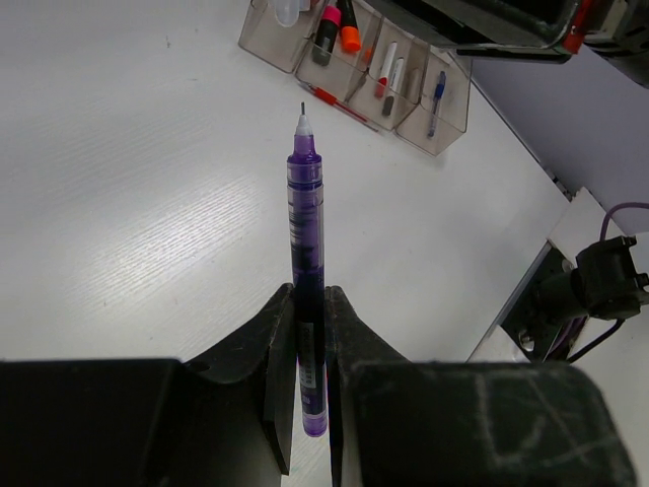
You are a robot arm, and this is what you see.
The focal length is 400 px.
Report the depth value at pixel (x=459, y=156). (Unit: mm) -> Pixel (x=459, y=156) sits about 606mm away.
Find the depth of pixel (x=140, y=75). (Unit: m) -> Approximately 0.418m.
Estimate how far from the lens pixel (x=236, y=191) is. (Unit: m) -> The depth is 0.419m.
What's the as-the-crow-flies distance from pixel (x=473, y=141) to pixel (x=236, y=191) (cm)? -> 40.9cm or so.
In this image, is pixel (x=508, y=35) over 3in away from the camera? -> yep
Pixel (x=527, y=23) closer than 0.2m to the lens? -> yep
